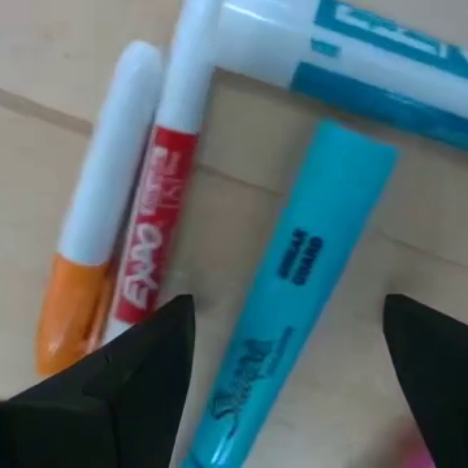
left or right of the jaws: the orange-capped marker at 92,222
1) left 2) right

1) left

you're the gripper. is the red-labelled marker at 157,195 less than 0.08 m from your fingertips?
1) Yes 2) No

1) Yes

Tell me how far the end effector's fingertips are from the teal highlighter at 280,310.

1.7 cm

